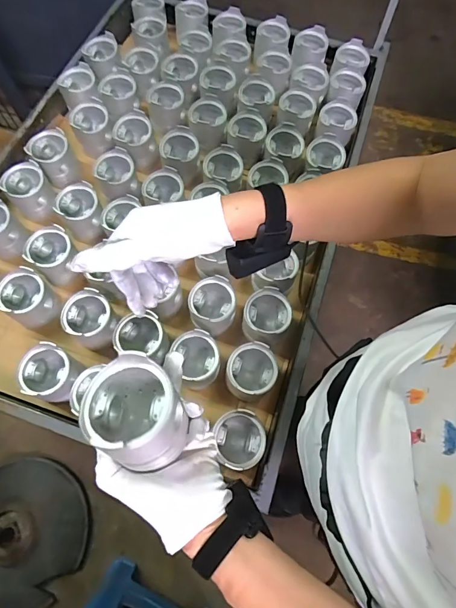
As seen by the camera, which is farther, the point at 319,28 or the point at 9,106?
the point at 9,106

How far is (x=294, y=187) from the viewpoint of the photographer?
1.160 feet

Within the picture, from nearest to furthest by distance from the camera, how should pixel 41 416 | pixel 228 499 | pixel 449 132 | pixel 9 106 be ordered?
pixel 228 499 → pixel 41 416 → pixel 9 106 → pixel 449 132

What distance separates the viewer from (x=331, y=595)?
306mm

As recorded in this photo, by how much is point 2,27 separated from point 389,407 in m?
1.718

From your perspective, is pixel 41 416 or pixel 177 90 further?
pixel 177 90

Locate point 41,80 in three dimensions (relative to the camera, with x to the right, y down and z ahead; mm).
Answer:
(-755, -907, 1492)

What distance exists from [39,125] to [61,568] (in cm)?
119.9

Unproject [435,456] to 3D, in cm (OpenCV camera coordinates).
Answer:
(12.7, 9.4, 22.5)

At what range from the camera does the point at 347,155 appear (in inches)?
31.96

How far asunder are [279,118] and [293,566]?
2.877 ft

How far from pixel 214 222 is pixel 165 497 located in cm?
25.8

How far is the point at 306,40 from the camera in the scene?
905mm

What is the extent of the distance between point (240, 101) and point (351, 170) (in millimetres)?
569

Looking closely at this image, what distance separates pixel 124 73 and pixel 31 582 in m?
1.358

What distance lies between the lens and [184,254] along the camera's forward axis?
0.338 m

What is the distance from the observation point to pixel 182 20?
0.910 m

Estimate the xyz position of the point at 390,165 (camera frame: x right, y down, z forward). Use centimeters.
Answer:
(16.2, -13.8, 36.6)

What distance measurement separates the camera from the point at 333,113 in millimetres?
831

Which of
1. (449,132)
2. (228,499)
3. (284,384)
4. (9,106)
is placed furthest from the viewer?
(449,132)

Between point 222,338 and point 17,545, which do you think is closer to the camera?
point 222,338

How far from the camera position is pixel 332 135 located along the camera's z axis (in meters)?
0.785

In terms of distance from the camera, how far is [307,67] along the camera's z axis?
0.875 metres
